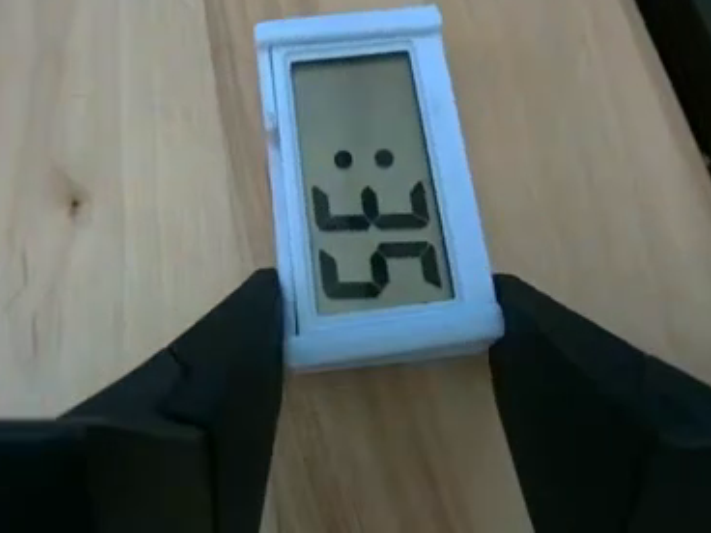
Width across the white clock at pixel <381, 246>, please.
3 centimeters

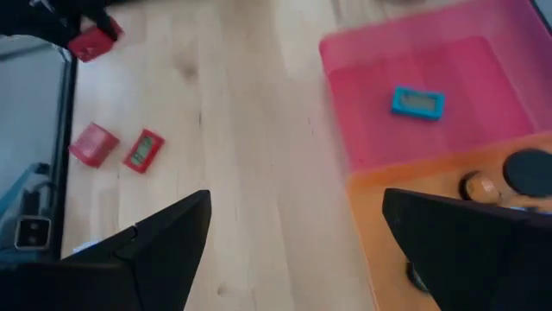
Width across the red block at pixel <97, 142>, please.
5 centimeters

